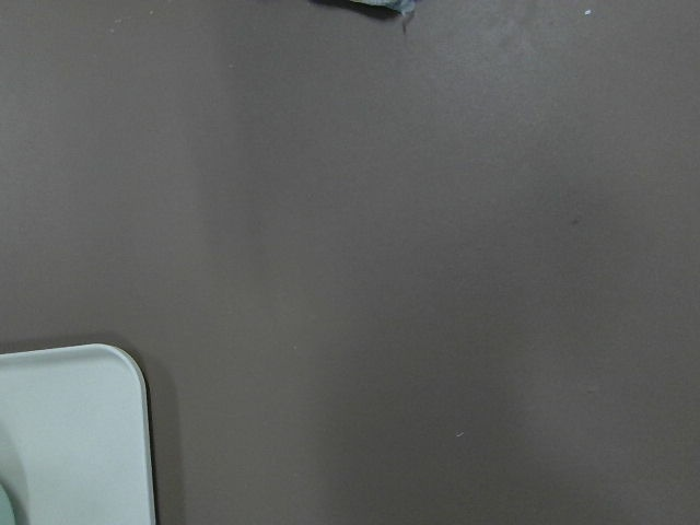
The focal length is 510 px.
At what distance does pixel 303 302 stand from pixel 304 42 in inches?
6.76

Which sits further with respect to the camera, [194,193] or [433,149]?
[194,193]

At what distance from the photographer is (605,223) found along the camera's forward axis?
284mm

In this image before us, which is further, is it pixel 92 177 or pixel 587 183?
pixel 92 177

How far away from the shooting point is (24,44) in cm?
39.0

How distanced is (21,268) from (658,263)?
425 millimetres

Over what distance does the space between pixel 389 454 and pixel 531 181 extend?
0.182 metres

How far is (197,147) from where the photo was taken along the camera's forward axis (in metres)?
0.348

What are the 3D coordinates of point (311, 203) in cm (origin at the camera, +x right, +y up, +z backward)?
(-2.6, 3.7, -32.6)

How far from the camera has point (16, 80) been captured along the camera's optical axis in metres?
0.389

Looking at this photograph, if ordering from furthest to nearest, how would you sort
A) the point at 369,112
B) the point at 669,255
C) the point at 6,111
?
the point at 6,111 > the point at 369,112 > the point at 669,255

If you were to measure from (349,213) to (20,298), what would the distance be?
25.7cm

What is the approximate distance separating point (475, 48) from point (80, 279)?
12.20 inches

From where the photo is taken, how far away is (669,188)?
27.7cm

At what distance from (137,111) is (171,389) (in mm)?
198

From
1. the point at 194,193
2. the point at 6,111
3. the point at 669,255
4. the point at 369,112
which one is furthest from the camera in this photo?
the point at 6,111

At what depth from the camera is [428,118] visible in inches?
12.25

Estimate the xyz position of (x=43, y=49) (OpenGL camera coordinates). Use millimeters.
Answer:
(-236, 162, -385)

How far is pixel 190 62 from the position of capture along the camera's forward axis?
353mm

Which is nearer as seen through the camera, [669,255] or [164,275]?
[669,255]

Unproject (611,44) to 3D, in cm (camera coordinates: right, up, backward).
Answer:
(15.0, 12.4, -28.9)

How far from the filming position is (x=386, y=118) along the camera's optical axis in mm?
317

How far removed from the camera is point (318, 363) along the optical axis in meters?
0.317
